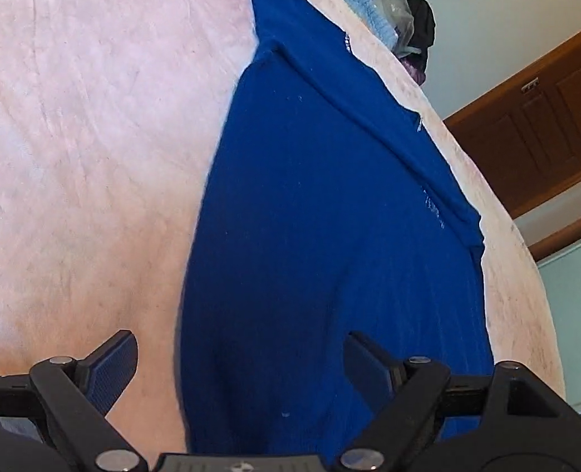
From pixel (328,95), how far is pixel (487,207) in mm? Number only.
560
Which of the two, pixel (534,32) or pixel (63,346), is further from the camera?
pixel (534,32)
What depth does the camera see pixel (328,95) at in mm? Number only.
387
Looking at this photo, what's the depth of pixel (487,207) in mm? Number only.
800
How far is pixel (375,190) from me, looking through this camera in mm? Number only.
370
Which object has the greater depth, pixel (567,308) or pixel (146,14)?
pixel (567,308)
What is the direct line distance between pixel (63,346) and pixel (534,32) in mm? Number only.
2706
